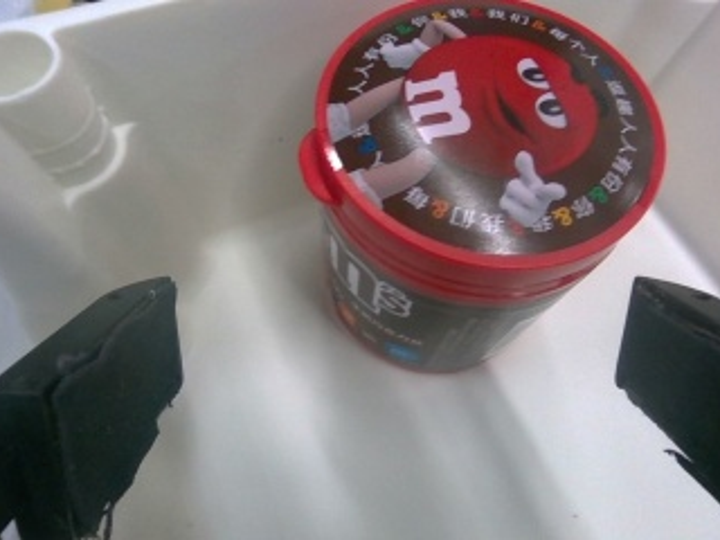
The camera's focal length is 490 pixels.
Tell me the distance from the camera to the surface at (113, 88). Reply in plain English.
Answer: 0.099m, roughly.
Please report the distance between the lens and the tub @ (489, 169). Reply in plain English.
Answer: 0.081m, roughly.
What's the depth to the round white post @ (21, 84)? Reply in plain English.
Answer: Its depth is about 0.084m.
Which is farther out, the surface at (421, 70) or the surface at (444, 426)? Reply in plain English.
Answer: The surface at (444, 426) sits farther back.
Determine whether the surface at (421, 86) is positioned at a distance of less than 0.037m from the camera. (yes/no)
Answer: no
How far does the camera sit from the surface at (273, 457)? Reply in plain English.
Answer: 0.130m.
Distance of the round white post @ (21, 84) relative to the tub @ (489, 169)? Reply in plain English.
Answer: They're about 0.082m apart.
